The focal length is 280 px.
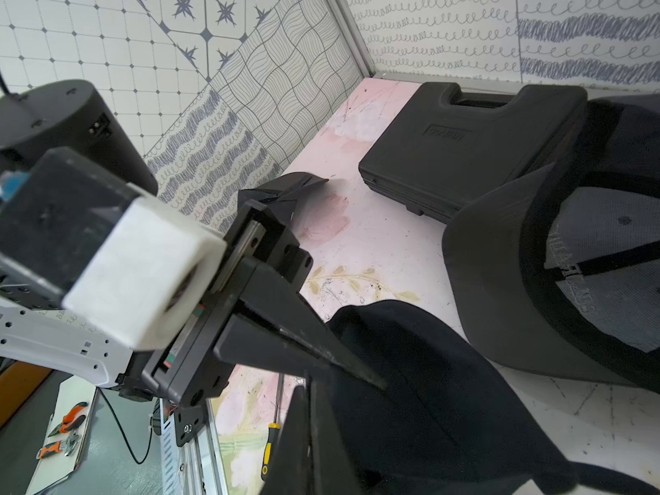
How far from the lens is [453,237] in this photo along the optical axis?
0.34 metres

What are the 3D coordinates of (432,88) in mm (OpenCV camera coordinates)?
(166, -243, 467)

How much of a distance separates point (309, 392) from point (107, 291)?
67 mm

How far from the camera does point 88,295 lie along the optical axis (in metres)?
0.06

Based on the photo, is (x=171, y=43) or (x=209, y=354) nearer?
(x=209, y=354)

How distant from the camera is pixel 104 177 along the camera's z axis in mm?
65

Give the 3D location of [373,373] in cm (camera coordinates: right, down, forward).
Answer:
(2.0, 5.5, 13.3)

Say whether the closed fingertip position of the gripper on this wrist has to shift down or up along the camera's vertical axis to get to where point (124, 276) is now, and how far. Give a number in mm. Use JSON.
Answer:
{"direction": "up", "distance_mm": 43}

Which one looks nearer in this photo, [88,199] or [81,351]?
[88,199]

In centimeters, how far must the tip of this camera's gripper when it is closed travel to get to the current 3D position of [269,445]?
35.8

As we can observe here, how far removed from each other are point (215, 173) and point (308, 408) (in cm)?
69.3

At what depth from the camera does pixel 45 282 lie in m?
0.06

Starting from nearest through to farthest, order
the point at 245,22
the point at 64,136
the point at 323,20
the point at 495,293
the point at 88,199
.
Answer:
the point at 88,199, the point at 64,136, the point at 495,293, the point at 245,22, the point at 323,20

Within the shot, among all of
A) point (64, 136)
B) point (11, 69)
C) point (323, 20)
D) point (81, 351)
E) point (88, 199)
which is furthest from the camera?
point (323, 20)

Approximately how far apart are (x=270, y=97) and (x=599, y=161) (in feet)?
2.03

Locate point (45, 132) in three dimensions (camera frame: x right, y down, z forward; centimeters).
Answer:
(-12.7, -4.8, 11.1)

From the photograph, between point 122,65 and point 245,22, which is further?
point 245,22

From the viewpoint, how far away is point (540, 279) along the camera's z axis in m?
0.30

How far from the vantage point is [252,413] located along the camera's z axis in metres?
0.43

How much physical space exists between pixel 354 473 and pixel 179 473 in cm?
55.4

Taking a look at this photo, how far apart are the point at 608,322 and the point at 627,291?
0.04 metres

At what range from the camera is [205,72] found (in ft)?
1.87

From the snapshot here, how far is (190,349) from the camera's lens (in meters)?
0.12

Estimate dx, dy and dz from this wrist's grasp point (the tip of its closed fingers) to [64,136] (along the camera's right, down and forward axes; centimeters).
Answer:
(-11.4, -9.6, 2.0)

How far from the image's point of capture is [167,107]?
561 mm

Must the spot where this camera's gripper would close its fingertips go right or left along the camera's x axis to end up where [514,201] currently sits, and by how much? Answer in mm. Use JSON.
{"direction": "right", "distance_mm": 189}

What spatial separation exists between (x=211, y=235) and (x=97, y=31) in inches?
25.47
